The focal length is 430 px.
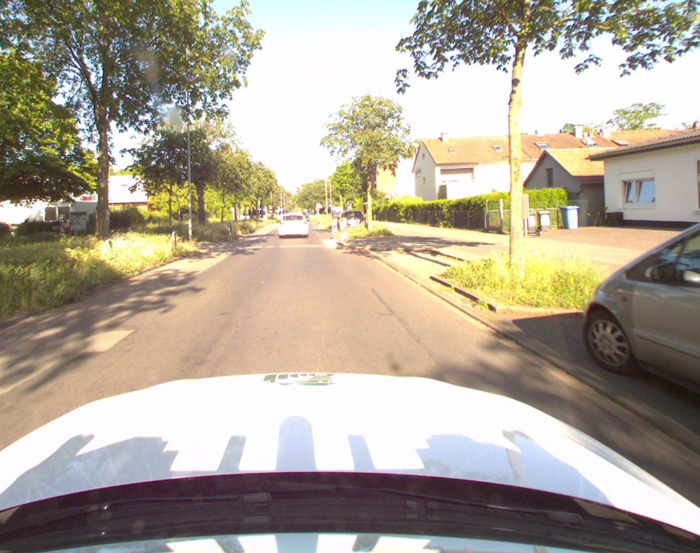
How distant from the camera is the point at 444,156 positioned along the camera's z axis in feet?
148

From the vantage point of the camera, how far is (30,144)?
70.0ft

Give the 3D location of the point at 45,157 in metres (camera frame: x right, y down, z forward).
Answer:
(-17.17, -6.44, 21.55)

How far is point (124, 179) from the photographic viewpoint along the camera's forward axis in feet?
196

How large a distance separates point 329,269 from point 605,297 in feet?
24.5

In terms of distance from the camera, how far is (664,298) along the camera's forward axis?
3.75 m

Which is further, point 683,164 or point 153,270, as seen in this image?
point 683,164

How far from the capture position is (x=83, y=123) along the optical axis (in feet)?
60.9

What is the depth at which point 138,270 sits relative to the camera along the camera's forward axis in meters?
11.5

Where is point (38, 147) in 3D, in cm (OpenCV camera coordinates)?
(-1772, -704, 2166)

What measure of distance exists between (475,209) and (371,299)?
18.5 m

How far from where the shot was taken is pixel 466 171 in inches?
1831

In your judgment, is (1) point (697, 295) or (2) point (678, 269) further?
(2) point (678, 269)

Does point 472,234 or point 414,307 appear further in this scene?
point 472,234

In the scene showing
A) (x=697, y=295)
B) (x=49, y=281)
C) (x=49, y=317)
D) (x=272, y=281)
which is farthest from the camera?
(x=272, y=281)

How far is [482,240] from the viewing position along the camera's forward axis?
58.7ft

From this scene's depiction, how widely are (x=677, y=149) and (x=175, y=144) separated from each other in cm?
2362

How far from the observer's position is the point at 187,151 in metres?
23.8

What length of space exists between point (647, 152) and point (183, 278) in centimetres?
1930

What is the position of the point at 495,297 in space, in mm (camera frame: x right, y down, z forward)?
(2262, 294, 7432)

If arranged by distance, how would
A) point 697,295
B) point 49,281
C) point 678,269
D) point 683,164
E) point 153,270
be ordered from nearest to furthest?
point 697,295
point 678,269
point 49,281
point 153,270
point 683,164

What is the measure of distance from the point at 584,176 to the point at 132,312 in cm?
2362

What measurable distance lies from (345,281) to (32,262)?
6448mm
